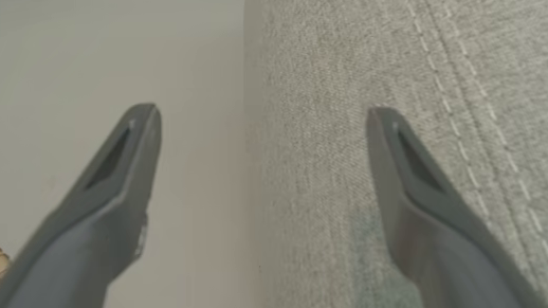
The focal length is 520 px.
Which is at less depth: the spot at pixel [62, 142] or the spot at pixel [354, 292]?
The spot at pixel [354, 292]
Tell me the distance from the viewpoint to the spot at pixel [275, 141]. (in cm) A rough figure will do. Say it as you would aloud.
Twenty centimetres
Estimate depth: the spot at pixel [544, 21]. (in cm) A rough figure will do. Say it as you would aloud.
Twelve centimetres
